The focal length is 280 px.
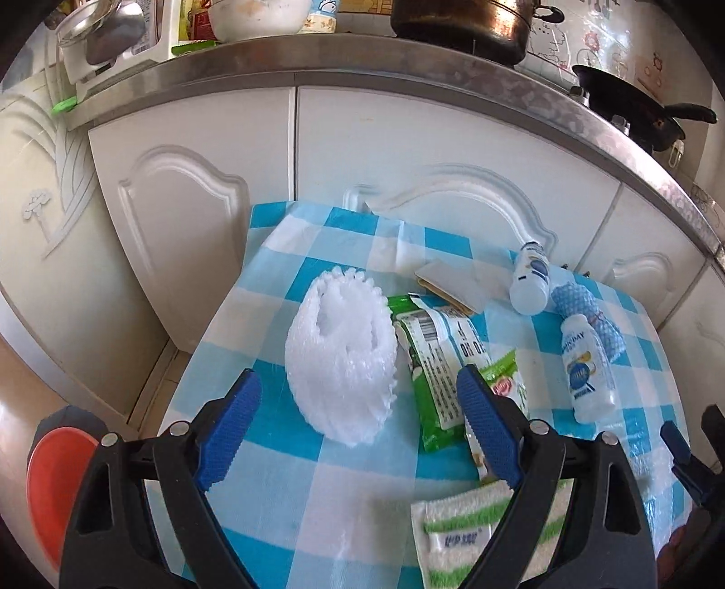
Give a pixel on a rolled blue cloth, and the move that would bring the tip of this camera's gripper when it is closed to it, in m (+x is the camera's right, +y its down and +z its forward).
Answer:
(585,308), offset (0.223, -0.022, 0.075)

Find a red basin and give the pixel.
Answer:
(50, 490)

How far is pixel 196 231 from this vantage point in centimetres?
36.4

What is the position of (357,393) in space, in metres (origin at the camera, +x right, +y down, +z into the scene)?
(-0.001, 0.044, 0.119)

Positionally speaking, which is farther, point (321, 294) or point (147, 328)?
point (147, 328)

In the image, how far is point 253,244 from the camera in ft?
0.942

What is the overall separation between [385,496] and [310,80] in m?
0.340

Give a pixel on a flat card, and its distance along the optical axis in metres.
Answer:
(453, 281), 0.229 metres

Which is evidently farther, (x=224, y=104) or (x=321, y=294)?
(x=224, y=104)

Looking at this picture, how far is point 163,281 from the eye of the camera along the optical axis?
0.462m

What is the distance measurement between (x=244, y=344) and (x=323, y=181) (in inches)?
8.06

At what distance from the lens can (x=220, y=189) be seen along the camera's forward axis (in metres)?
0.311

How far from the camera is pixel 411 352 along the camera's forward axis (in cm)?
17.2

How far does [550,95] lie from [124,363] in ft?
3.127

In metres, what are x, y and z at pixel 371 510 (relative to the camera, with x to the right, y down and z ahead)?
(0.007, 0.116, 0.116)

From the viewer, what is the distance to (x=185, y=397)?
145 millimetres

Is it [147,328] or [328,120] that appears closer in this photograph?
[328,120]

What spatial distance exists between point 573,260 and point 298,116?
1.321 feet

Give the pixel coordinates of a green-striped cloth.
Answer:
[471, 535]

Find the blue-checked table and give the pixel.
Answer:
(281,476)

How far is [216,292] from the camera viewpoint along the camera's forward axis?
0.458 meters

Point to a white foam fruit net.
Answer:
(345,358)

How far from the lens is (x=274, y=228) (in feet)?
0.899
